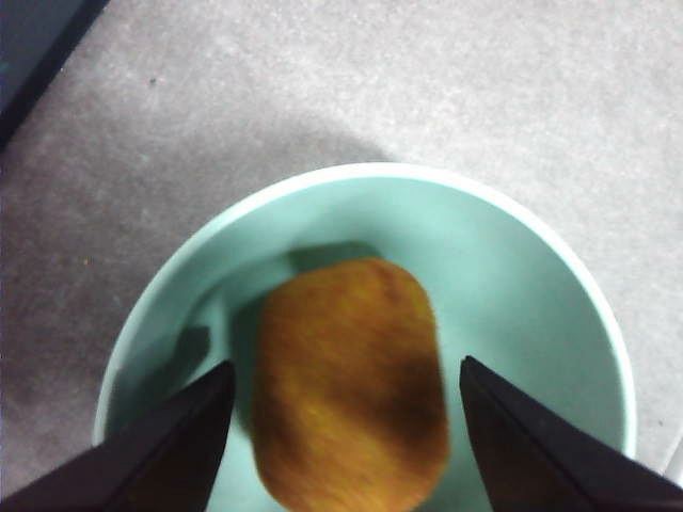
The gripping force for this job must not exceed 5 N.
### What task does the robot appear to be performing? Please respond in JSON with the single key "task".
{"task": "picking up a brown object from a light green bowl or placing it there"}

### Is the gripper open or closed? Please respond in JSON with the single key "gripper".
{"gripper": "open"}

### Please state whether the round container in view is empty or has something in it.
The round container has something in it.

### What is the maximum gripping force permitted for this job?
The maximum permitted gripping force is 5 N.

### distance from camera to the surface at <530, 352>, in centimetres? Format: JSON
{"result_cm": 13.8}

